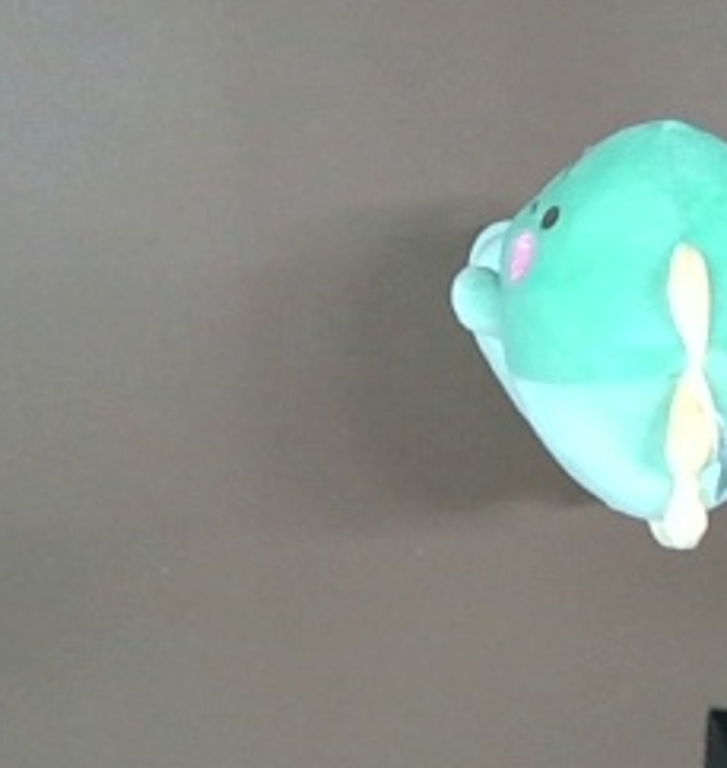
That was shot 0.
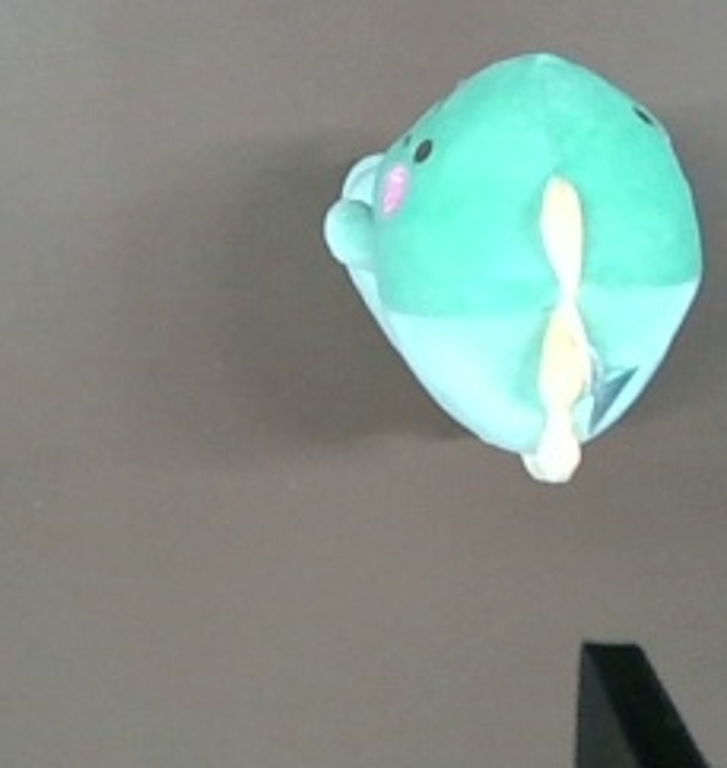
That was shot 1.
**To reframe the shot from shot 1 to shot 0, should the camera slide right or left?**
Left.

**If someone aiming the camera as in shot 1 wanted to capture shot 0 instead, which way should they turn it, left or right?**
Left.

